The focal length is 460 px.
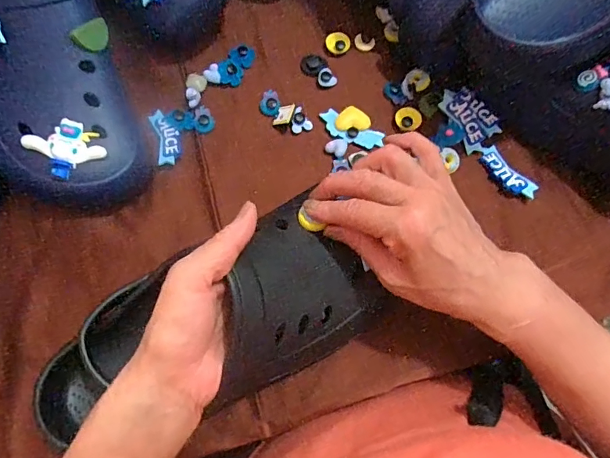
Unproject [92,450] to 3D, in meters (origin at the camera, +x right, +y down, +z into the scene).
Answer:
(-0.115, 0.120, 0.247)

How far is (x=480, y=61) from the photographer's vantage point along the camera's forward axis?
1.397ft

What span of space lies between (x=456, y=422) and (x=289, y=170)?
9.60 inches

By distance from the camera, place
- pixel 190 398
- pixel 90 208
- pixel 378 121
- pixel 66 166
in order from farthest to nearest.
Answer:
pixel 378 121
pixel 90 208
pixel 66 166
pixel 190 398

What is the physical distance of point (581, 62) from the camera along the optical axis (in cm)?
36.9

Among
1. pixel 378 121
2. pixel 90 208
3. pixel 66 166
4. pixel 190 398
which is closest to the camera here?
pixel 190 398

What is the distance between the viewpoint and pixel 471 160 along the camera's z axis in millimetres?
425

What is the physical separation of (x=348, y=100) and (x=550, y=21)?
0.582ft

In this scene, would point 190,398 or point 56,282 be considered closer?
point 190,398

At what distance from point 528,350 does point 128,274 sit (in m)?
0.30

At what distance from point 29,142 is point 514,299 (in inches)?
14.02

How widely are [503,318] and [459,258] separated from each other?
0.156 ft

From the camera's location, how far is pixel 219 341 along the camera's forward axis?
11.08 inches

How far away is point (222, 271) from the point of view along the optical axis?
0.864 feet

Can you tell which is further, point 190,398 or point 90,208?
point 90,208

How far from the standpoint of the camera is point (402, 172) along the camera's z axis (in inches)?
11.57

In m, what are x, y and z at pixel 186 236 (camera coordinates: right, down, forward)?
(-0.102, 0.007, 0.394)

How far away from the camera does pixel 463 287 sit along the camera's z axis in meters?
0.27

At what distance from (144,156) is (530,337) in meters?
0.33

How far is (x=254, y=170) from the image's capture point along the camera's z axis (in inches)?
16.29

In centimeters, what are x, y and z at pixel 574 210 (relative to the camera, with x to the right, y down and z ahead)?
(23.9, -1.6, 40.5)

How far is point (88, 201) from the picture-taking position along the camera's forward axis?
0.39m
